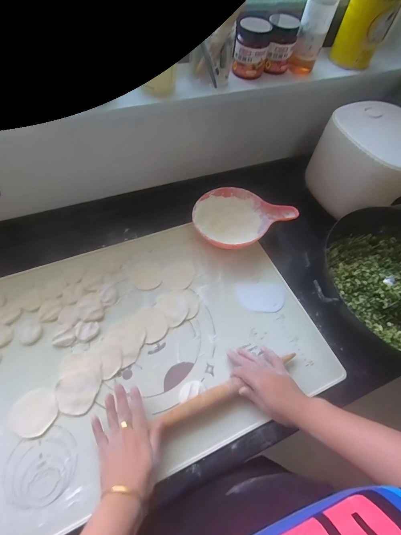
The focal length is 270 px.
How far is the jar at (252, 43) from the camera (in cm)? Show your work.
Edges: (256, 16), (246, 79)
Real size ≈ 13.4 cm
Apparent size = √((256 - 246)² + (79 - 16)²) = 64 px
Distance = focal length × real size / apparent size = 270 × 13.4 / 64 = 56.5 cm
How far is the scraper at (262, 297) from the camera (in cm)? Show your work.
Edges: (235, 295), (285, 295)
Real size ≈ 10.5 cm
Apparent size = 285 - 235 = 50 px
Distance = focal length × real size / apparent size = 270 × 10.5 / 50 = 56.7 cm
